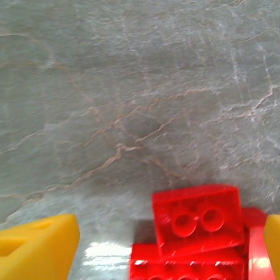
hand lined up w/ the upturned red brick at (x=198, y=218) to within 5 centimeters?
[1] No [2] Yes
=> [2]
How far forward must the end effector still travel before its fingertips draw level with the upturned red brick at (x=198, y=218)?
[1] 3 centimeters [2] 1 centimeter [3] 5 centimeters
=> [1]
